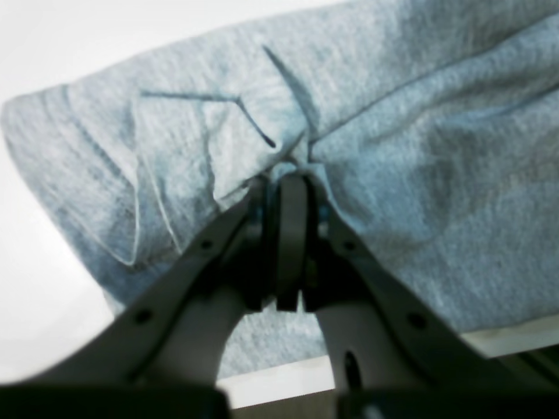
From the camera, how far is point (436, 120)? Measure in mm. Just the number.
142

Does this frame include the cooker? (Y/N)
N

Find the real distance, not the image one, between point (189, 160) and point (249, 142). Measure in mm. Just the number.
27

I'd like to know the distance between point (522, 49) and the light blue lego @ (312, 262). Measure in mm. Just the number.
No light blue lego visible

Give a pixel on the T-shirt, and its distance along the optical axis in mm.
(462, 174), 145 mm

